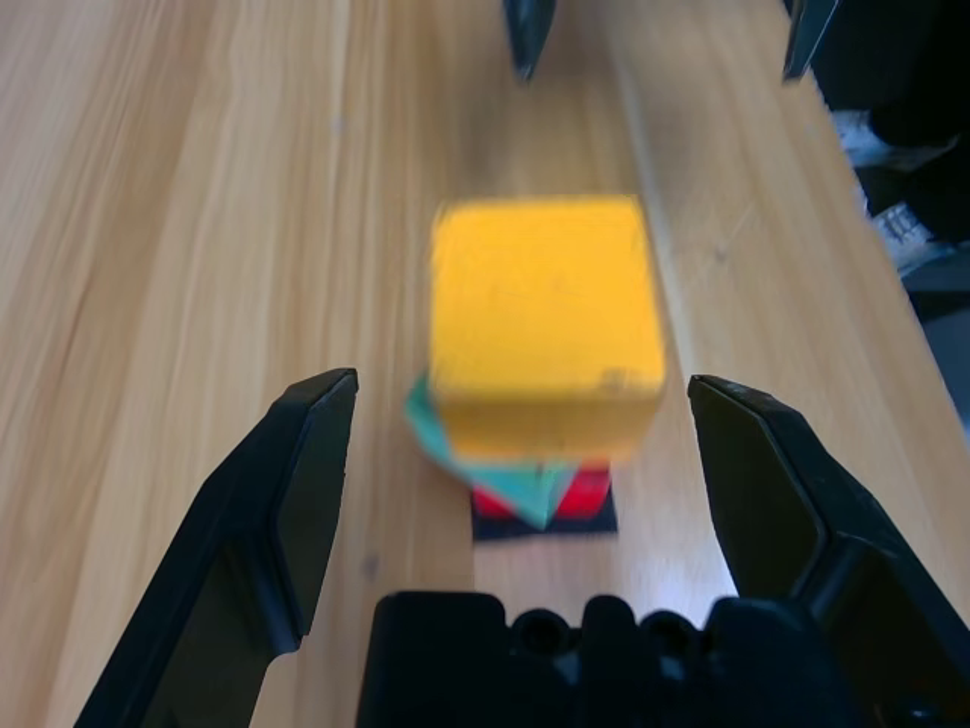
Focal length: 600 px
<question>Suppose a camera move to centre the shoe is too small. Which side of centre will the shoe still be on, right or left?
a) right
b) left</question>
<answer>a</answer>
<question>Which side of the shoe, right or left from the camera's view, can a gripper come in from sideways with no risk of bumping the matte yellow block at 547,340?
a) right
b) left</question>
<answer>a</answer>
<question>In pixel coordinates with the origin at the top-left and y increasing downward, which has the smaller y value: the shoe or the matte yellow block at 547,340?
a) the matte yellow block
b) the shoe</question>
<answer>b</answer>
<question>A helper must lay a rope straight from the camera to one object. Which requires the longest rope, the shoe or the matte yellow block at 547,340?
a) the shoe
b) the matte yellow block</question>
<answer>a</answer>
